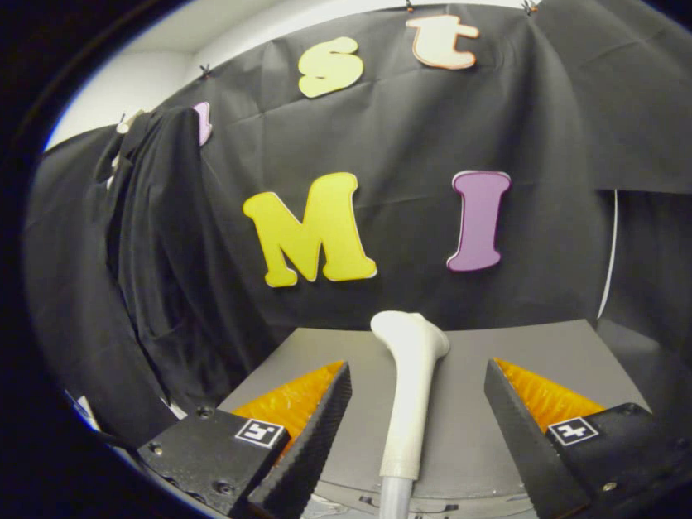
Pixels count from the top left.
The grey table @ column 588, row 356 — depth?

8.2 inches

